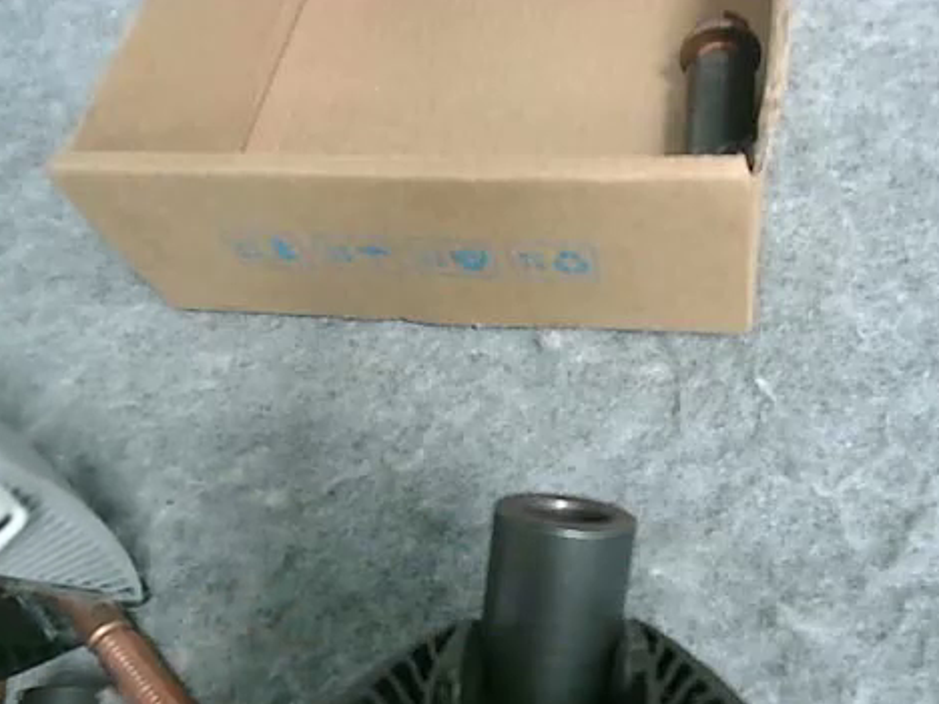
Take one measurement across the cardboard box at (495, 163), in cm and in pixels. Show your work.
Physical span ≈ 14.9 cm
Edge pixels: (53, 163), (763, 163)
Span in the image = 763 - 53 = 710 px
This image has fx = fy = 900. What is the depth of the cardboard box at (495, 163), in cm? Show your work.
Distance = focal length * physical span / span in the image = 900 * 14.9 / 710 = 18.9 cm
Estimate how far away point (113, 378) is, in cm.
23.1
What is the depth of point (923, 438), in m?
0.189
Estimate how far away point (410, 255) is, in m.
0.199
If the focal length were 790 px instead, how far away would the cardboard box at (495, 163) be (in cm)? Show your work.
Distance = focal length * physical span / span in the image = 790 * 14.9 / 710 = 16.6 cm
